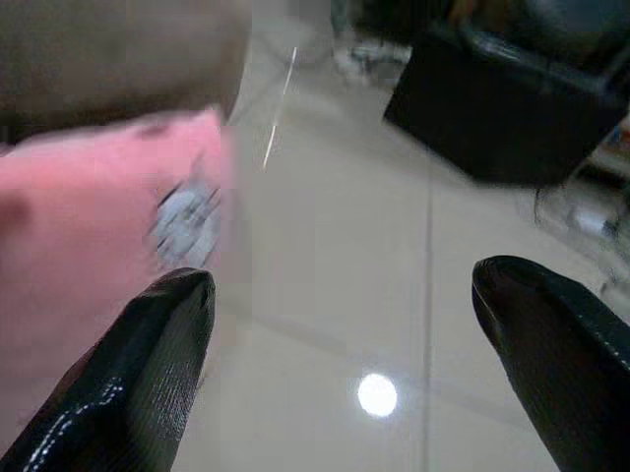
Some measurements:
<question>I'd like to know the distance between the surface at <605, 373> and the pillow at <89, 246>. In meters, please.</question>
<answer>0.30 meters</answer>
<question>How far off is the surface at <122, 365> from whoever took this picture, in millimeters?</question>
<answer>62 millimeters</answer>
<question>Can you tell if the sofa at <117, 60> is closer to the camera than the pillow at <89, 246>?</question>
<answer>no</answer>
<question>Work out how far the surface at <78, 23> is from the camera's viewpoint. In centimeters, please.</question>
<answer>33 centimeters</answer>
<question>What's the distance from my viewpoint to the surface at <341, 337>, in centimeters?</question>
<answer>68 centimeters</answer>
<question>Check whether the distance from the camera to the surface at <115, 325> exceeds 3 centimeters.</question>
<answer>yes</answer>
